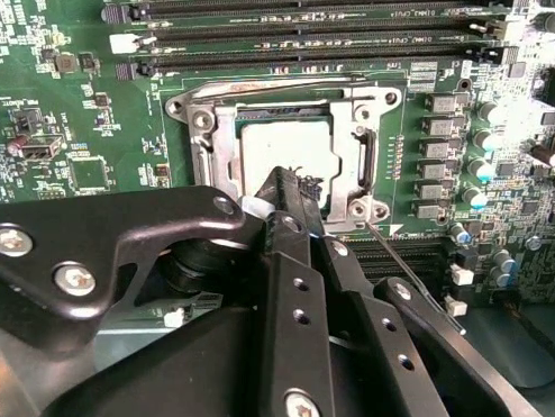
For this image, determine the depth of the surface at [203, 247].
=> 10.8cm
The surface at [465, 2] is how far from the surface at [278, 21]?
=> 7.4cm
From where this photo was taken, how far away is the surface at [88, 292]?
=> 7.0cm
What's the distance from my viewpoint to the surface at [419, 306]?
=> 11.3cm
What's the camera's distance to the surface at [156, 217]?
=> 9.7cm
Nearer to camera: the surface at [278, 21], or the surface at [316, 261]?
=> the surface at [316, 261]
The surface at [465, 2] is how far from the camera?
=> 17.9cm
